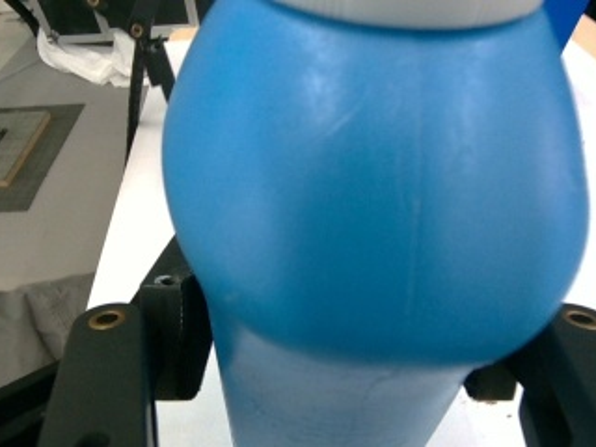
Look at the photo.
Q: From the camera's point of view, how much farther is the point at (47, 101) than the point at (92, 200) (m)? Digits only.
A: 0.37
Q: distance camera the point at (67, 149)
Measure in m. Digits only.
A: 1.39
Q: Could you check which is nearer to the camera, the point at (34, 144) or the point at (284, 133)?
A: point at (284, 133)
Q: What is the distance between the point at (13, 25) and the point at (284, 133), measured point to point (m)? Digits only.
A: 2.77
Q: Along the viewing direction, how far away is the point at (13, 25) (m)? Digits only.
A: 2.09
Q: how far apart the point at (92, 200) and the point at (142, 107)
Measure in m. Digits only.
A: 0.94
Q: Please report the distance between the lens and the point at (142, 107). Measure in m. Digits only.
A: 0.43
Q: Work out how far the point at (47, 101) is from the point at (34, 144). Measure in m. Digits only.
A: 0.29
